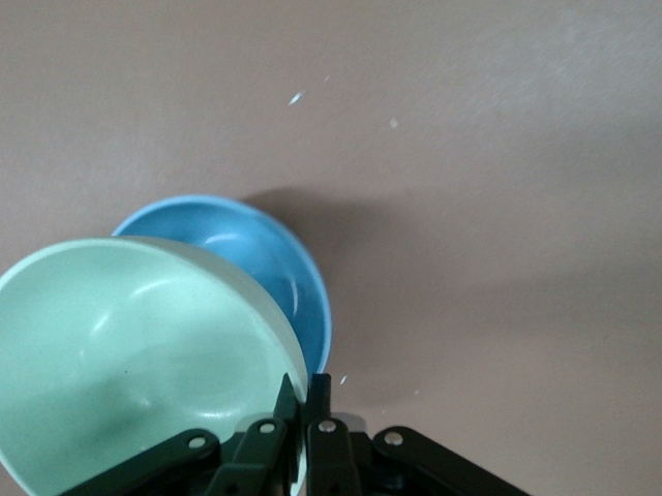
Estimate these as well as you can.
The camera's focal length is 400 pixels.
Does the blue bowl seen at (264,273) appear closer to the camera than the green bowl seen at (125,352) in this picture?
No
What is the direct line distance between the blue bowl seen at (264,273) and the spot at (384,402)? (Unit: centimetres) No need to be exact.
Somewhere around 12 cm.
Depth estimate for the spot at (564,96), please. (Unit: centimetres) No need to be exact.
I'd estimate 21 cm.
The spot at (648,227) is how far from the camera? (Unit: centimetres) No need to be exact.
About 22 cm from the camera.
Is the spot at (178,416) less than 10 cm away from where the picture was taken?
No
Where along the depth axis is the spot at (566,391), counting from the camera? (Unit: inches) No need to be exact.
10 in or so.
